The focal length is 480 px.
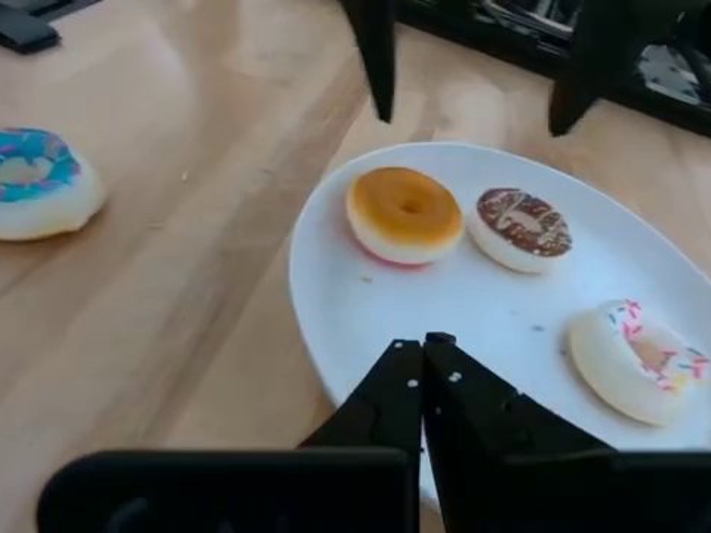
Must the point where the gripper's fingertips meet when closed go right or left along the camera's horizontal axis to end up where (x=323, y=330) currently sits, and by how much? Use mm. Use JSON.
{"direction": "left", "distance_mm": 25}

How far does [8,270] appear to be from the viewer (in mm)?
161

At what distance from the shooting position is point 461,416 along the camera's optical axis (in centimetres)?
7.1

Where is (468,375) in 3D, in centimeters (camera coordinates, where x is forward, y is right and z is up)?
(8.2, 2.0, -1.9)

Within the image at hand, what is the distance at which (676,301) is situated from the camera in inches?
8.65

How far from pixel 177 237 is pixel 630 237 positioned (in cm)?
21.6

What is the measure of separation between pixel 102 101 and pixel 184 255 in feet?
0.367

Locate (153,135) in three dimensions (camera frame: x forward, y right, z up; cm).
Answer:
(22.9, -9.5, 6.2)

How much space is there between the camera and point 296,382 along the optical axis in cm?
15.6

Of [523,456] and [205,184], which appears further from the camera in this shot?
[205,184]

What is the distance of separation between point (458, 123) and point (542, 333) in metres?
0.172

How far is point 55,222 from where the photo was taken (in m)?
0.168

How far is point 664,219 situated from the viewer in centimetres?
29.1

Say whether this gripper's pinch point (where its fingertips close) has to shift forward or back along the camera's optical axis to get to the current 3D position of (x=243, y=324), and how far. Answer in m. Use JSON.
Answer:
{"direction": "forward", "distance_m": 0.058}

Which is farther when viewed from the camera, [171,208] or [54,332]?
[171,208]

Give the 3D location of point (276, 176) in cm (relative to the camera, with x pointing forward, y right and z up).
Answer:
(22.9, -3.7, 4.2)

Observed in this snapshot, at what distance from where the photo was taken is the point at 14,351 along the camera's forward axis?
142 millimetres

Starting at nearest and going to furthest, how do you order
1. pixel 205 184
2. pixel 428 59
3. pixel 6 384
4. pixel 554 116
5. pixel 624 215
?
pixel 6 384, pixel 554 116, pixel 205 184, pixel 624 215, pixel 428 59

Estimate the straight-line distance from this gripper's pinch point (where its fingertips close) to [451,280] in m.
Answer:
0.097

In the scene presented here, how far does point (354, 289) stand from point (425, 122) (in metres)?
0.165

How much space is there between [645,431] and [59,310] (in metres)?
0.204

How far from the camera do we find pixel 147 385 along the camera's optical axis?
144 mm

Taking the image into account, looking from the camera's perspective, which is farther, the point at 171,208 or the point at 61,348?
the point at 171,208

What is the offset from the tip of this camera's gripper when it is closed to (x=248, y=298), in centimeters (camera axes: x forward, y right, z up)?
(6.7, -5.3, 0.7)

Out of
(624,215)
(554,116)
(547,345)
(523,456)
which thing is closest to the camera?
(523,456)

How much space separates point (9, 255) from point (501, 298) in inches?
7.21

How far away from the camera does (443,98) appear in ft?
1.104
